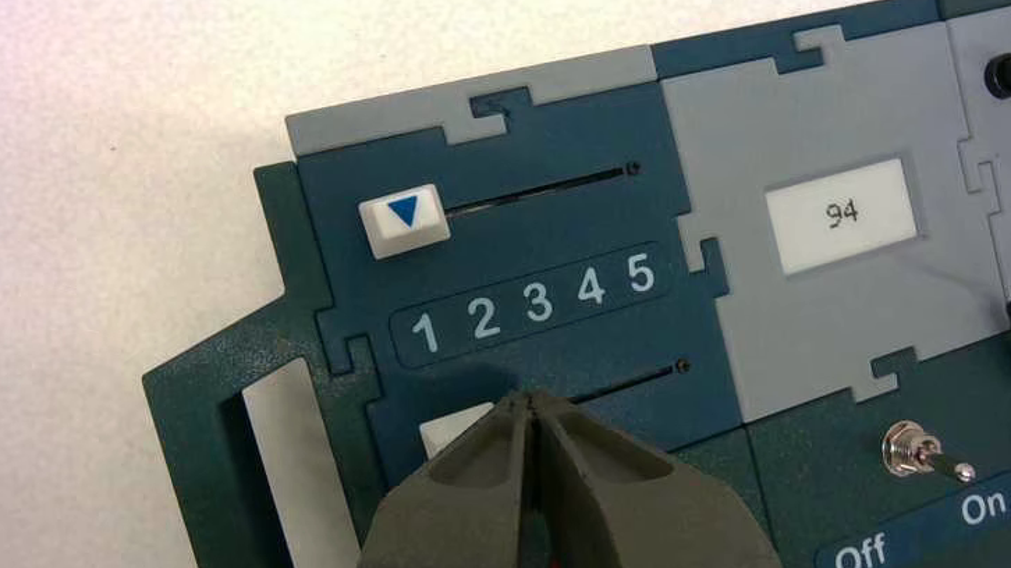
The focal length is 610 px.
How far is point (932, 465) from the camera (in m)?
0.174
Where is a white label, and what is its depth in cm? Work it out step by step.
Pixel: (843, 216)
Edges: (832, 176), (852, 255)
Span in the image = √((852 - 832)² + (255 - 176)²) = 81 px
Physical span ≈ 2.5 cm
Distance from the camera = focal length × physical span / span in the image = 610 × 2.5 / 81 = 18.8 cm
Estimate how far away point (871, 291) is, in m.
0.181
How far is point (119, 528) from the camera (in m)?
0.219
